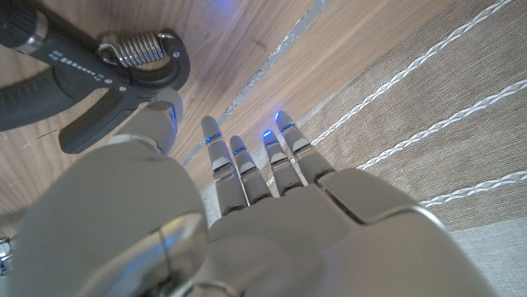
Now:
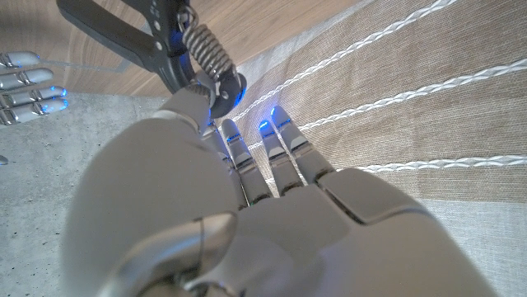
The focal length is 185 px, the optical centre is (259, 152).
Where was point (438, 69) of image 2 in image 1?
[402, 130]
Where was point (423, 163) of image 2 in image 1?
[427, 202]
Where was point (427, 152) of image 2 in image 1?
[426, 192]
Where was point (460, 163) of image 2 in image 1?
[456, 195]
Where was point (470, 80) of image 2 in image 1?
[428, 133]
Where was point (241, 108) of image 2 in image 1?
hidden
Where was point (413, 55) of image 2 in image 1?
[379, 124]
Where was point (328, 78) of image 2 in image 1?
[322, 152]
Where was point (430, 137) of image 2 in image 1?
[421, 180]
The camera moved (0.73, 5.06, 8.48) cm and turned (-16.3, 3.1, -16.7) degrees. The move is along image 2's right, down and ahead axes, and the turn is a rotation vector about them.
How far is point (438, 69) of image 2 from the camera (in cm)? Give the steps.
In image 1: (402, 130)
Lens distortion: small, but non-square pixels can throw off triangulation
Depth by eye ≈ 27.2 cm
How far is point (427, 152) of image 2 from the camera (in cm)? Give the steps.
In image 1: (426, 192)
Lens distortion: small
Without the rotation = (426, 192) rotated by (16.3, -3.1, 16.7) degrees = (392, 179)
Shift in x = 392 - 427 = -35 px
Pixels from centre = 392 - 259 = 133 px
Depth = (focal length * move right - pixels from centre * move ahead) / shift = (185 * 0.73 - 133 * 8.48) / (-35) = (135.05 - 1127.84) / (-35) = -992.79 / (-35) = 28.4 cm
